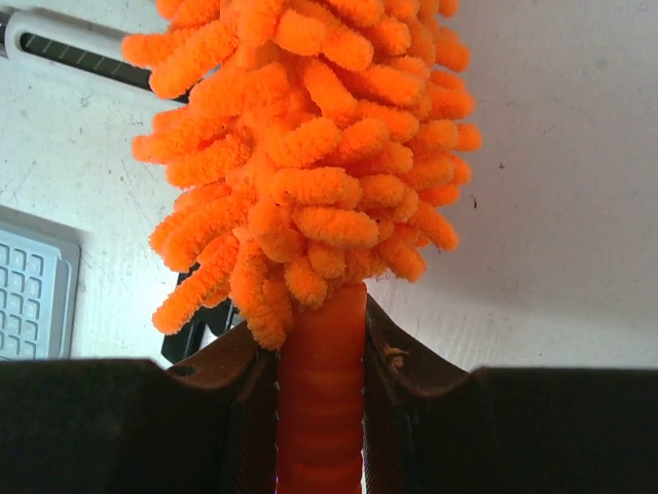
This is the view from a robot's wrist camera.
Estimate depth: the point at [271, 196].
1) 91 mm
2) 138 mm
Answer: 1) 91 mm
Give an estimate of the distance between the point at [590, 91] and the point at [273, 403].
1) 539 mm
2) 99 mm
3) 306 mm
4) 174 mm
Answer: 4) 174 mm
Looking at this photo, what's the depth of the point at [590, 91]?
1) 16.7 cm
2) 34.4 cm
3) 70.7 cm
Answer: 1) 16.7 cm
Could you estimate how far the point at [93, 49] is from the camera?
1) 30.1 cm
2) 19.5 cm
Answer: 2) 19.5 cm
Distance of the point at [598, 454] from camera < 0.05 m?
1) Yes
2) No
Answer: 1) Yes
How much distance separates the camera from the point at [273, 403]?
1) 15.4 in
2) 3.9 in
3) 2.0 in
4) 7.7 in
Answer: 2) 3.9 in
